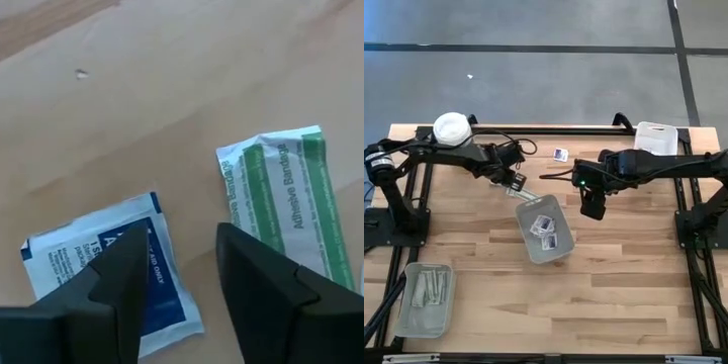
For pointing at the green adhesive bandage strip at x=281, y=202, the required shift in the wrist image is up.
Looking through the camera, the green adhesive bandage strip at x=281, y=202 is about 109 millimeters away.
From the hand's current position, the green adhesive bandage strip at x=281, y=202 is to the right.
